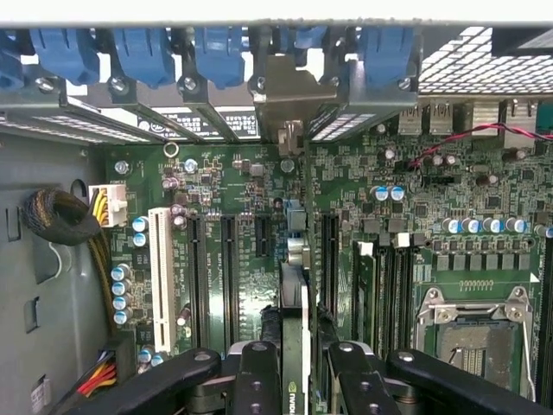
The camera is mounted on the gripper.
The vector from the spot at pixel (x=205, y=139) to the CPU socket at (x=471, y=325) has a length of 0.204 m.
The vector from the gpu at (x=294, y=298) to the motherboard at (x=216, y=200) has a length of 0.091 m.
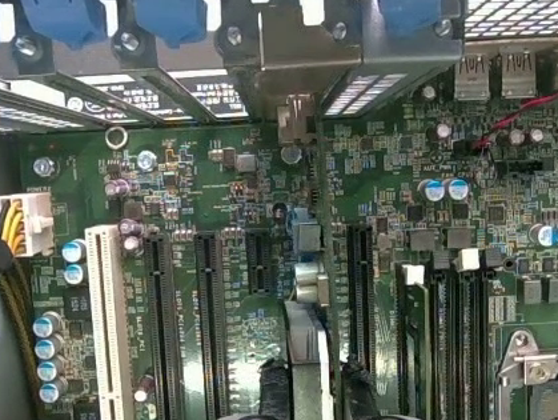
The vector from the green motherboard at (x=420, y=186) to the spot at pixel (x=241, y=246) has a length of 0.077 m.
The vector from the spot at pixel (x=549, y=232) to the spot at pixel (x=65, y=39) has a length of 0.188 m.
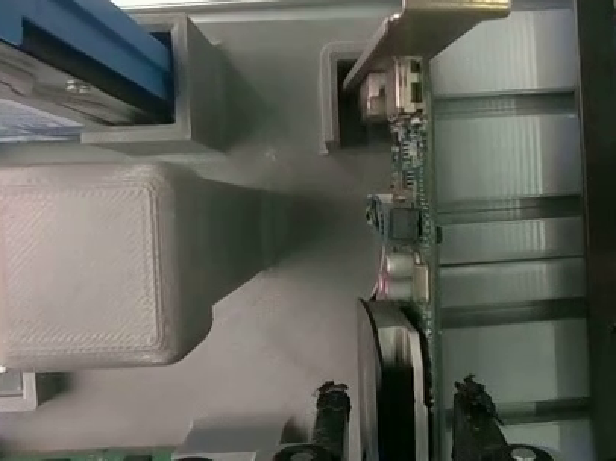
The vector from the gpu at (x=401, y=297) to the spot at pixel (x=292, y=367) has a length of 0.086 m.
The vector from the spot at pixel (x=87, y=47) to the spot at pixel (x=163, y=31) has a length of 0.057 m.
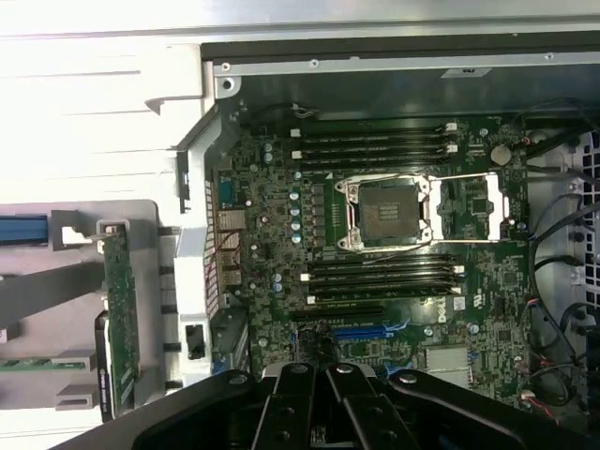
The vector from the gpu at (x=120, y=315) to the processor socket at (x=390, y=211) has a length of 0.261 m.
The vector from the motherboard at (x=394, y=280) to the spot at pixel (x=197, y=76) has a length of 0.257 m.
